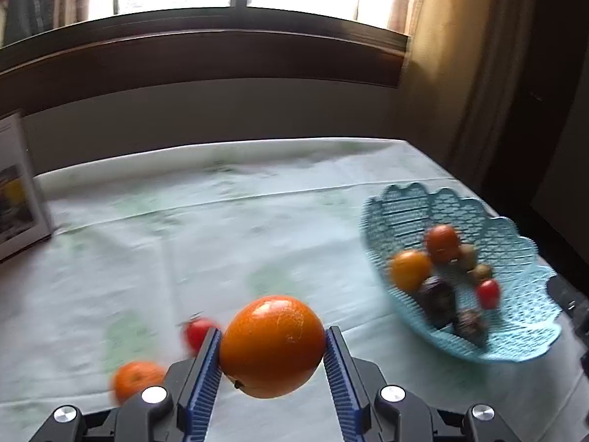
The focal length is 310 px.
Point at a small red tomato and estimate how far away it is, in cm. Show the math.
Position in the image: (194, 332)
Edge pixels: (186, 344), (208, 318)
Size in the image = √((208 - 186)² + (344 - 318)²) = 34 px
Actual size ≈ 2.3 cm
Depth = focal length × actual size / size in the image = 310 × 2.3 / 34 = 21.0 cm
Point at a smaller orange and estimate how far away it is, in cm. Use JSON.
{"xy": [138, 375], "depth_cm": 16.0}
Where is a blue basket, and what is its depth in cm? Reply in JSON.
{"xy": [395, 220], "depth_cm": 29.8}
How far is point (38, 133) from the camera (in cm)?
48.9
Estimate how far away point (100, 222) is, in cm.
29.6
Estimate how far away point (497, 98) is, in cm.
69.2
